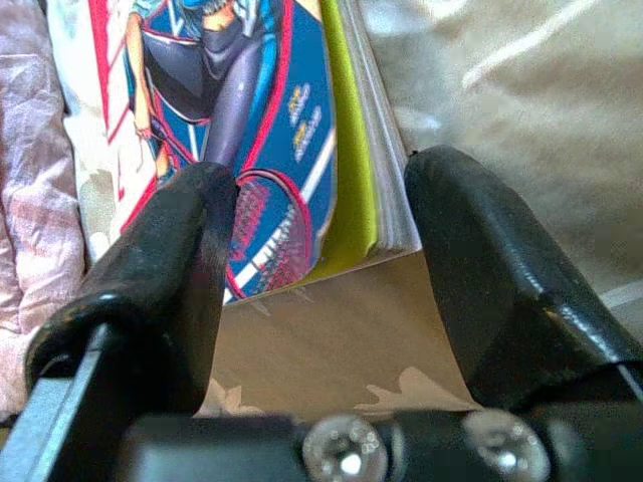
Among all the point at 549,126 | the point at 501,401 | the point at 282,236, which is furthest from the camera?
the point at 282,236

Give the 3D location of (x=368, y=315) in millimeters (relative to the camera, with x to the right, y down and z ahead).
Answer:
(18, 28, 143)

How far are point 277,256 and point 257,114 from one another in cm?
4.2

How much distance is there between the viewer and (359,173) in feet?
0.334

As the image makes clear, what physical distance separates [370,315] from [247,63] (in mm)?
92

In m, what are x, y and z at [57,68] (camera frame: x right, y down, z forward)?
(-0.178, -0.114, 0.275)

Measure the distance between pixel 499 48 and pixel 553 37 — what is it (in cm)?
1.1

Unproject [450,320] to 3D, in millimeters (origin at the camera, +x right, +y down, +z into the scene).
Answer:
(26, 17, 79)

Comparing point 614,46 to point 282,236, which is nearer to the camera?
point 614,46

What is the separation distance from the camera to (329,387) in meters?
0.163

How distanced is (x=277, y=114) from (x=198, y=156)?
0.140 ft

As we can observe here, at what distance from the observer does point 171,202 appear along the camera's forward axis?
69 millimetres

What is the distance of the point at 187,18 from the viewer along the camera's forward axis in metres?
0.145

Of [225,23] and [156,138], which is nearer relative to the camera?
[225,23]

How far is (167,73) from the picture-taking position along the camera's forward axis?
0.154 metres

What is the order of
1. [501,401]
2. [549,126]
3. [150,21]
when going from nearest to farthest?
[501,401]
[549,126]
[150,21]

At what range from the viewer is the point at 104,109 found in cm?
21.0

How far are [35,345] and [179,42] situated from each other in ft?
0.419

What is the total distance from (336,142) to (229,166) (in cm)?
4.2

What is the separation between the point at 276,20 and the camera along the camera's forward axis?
0.376ft

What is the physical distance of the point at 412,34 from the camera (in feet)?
0.354

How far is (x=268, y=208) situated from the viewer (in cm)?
11.7

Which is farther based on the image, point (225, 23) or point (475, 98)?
point (225, 23)
